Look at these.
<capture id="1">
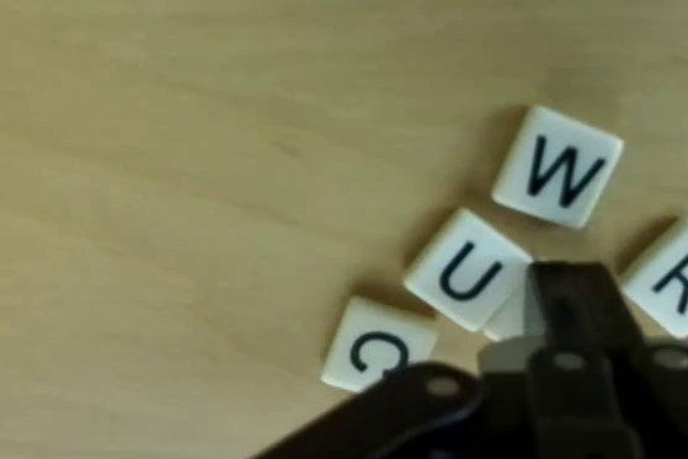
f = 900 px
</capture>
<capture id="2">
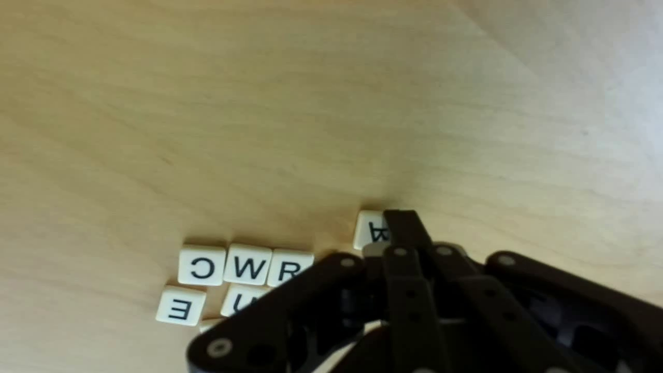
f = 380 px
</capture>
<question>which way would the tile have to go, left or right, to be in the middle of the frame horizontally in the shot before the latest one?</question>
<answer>Left</answer>
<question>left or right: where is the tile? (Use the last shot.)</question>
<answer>Left</answer>
